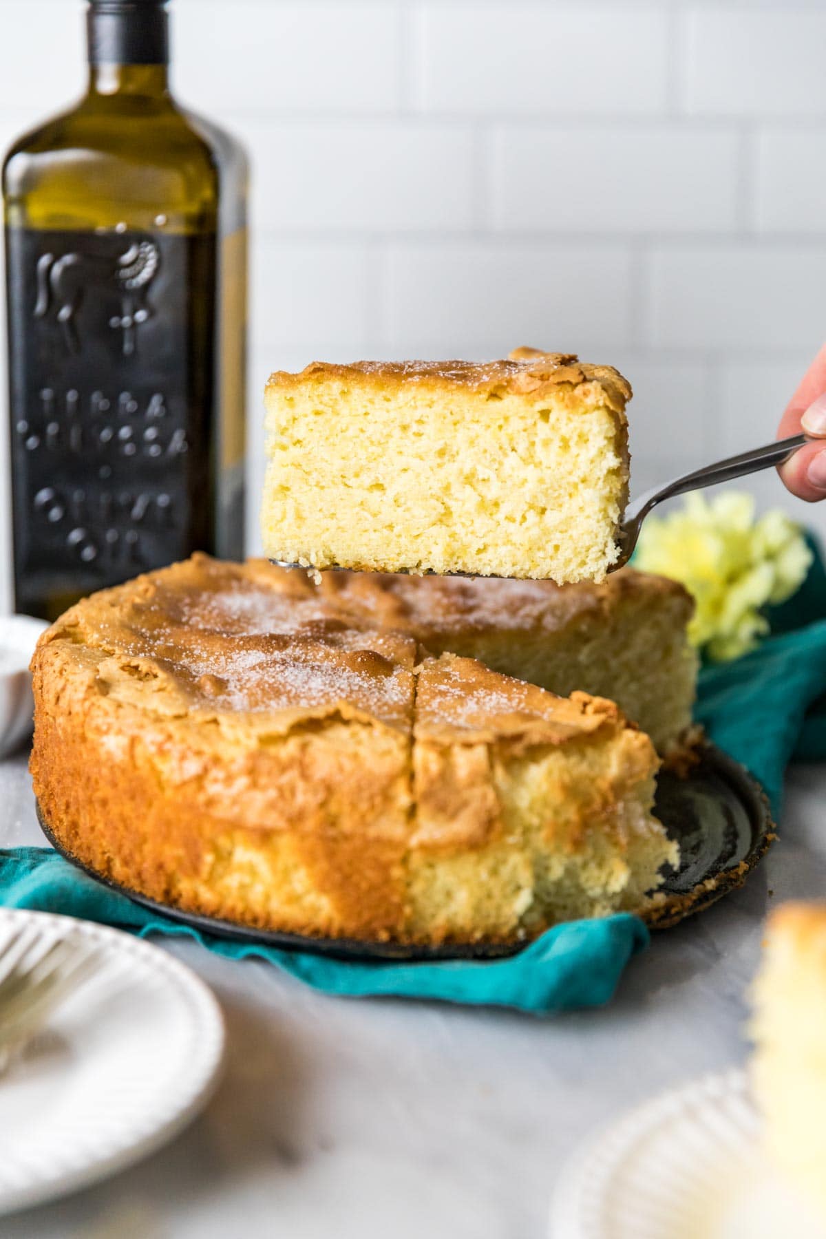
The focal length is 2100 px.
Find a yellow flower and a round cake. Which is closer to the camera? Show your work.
Yellow flower: pixel (726, 566), depth ≈ 91.1 cm
Round cake: pixel (328, 763), depth ≈ 61.3 cm
Compare the depths: 61.3 < 91.1
Closer: round cake
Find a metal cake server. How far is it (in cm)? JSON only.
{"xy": [668, 491], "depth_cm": 72.3}
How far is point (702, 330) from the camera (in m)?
1.137
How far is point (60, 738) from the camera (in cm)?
67.1
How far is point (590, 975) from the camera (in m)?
0.596
